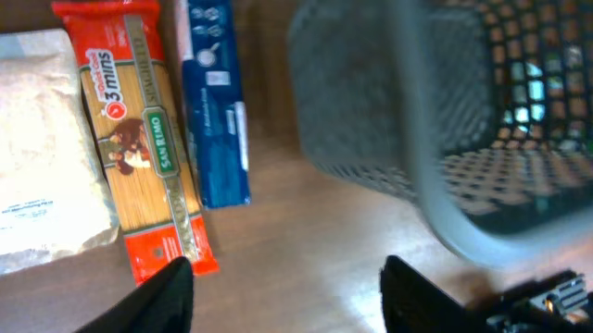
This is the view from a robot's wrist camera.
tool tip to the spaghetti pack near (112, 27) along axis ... 27.8 cm
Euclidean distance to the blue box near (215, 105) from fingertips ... 25.3 cm
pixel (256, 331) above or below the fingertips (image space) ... Below
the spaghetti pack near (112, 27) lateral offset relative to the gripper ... Left 19.6 cm
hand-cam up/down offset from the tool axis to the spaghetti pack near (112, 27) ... Up 6.7 cm
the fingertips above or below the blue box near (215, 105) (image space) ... Below
